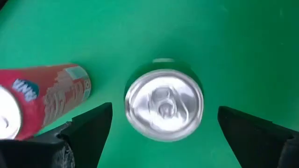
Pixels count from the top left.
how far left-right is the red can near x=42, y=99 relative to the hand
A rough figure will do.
Left 10cm

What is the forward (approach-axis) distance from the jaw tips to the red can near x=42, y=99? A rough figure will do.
Roughly 2cm

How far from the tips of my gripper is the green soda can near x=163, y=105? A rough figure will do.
Roughly 1cm

